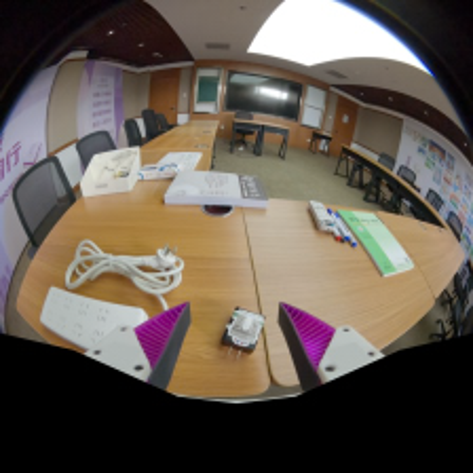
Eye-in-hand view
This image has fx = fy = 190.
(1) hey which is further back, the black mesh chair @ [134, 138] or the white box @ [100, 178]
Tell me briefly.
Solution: The black mesh chair, it's more distant.
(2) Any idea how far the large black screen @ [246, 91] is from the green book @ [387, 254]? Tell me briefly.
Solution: approx 541.1 centimeters
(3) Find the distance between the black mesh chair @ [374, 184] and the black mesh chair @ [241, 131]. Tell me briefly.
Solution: They're about 301.4 centimeters apart.
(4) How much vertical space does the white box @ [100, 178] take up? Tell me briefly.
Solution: Its top is 10.7 centimeters up.
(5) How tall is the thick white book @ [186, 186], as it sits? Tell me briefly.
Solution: It stands 2.7 centimeters high.
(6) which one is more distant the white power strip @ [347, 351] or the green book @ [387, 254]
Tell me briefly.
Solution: The green book, it's more distant.
